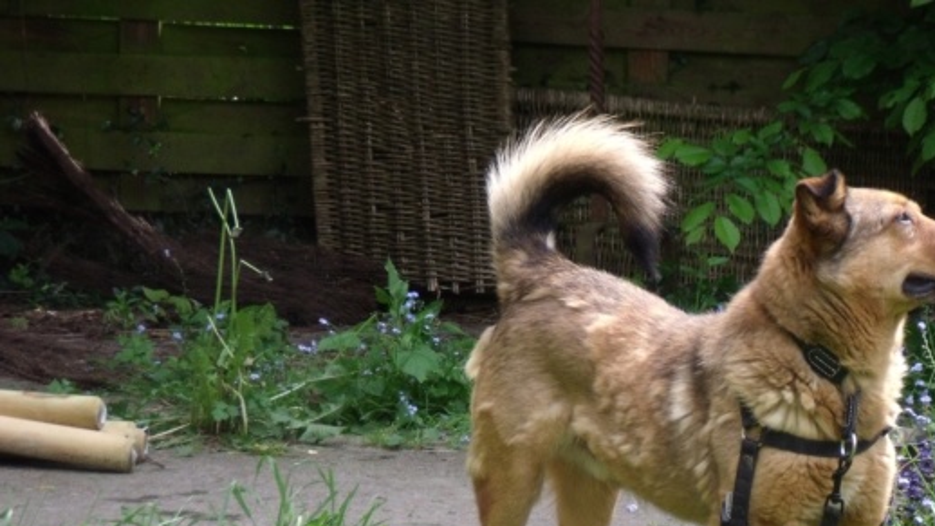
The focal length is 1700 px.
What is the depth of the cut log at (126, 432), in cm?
649.2
